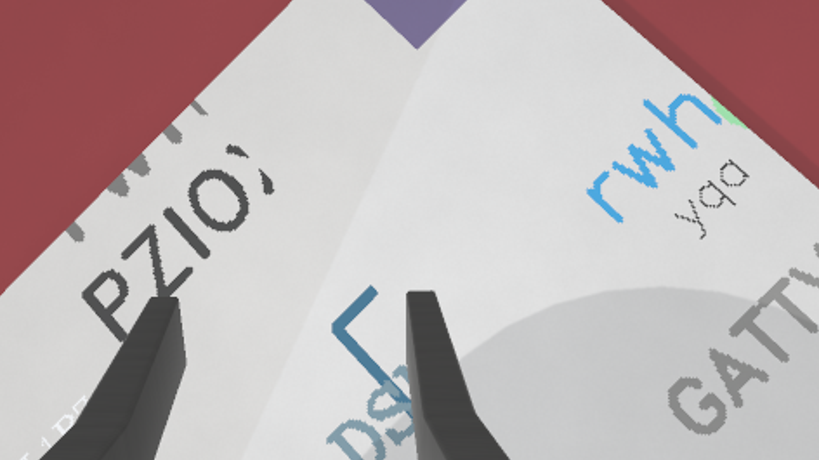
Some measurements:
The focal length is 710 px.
Query: offset fingertips→point (596, 410), gripper frame, all three axes
Use mm.
Result: right: 70 millimeters; down: 59 millimeters; forward: 47 millimeters
Query: Is the robot's tool lined up with point (177, 252), allowing 20 millimeters of error?
Result: no
Query: how far do I still have to push forward to be even with point (177, 252)
Use mm.
Result: 83 millimeters
